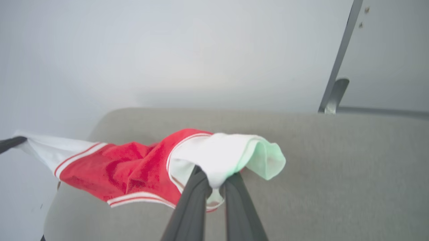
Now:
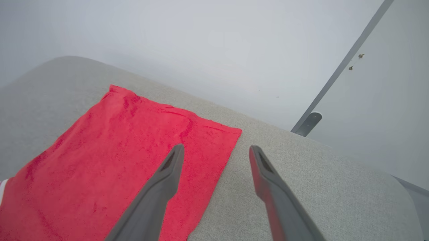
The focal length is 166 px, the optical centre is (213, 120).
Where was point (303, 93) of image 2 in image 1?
[318, 68]
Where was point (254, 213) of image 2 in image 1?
[295, 201]
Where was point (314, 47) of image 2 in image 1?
[310, 26]
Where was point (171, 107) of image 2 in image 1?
[200, 128]
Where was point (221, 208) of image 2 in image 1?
[266, 204]
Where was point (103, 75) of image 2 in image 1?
[141, 119]
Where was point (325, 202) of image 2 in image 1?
[364, 175]
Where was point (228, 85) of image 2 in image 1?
[243, 86]
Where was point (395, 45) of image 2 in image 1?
out of view
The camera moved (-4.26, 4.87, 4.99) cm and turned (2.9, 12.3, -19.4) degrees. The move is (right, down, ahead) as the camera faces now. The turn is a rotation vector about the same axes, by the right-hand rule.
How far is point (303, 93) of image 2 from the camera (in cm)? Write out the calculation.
Match in image 1: (318, 68)
Lens distortion: small
Corrected for the turn = (318, 68) rotated by (-2.9, -12.3, 19.4) degrees = (282, 110)
Shift in x = 282 - 303 = -21 px
Pixels from centre = 282 - 213 = 69 px
Depth = (focal length · move right - pixels from centre · move ahead) / shift = (166 · (-4.26) - 69 · 4.99) / (-21) = (-707.16 - 344.31) / (-21) = -1051.47 / (-21) = 50.1 cm
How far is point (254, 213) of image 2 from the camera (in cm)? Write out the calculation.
Match in image 1: (295, 201)
Lens distortion: small
Corrected for the turn = (295, 201) rotated by (-2.9, -12.3, 19.4) degrees = (226, 223)
Shift in x = 226 - 254 = -28 px
Pixels from centre = 226 - 213 = 13 px
Depth = (focal length · move right - pixels from centre · move ahead) / shift = (166 · (-4.26) - 13 · 4.99) / (-28) = (-707.16 - 64.87) / (-28) = -772.03 / (-28) = 27.6 cm
